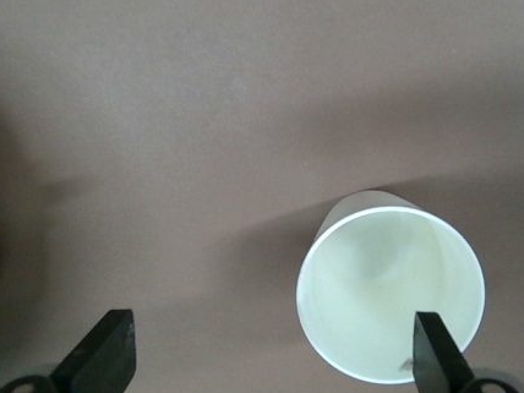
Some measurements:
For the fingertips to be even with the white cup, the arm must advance 10.9 cm.
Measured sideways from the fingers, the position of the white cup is 5.7 cm to the right.
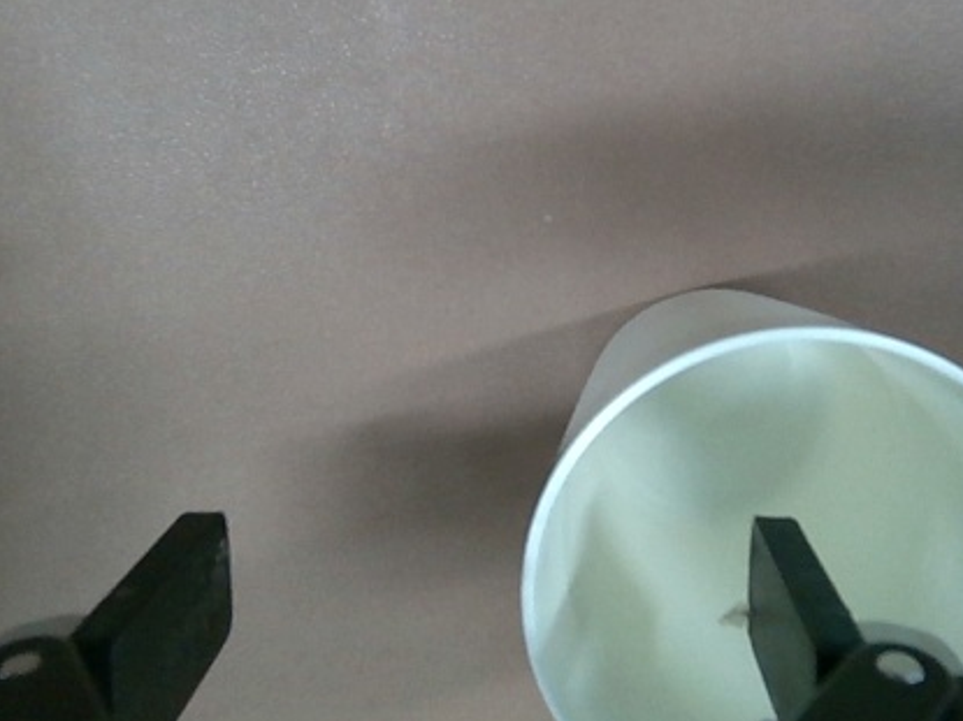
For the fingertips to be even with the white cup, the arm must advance 4.0 cm.
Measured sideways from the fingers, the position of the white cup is 5.2 cm to the right.
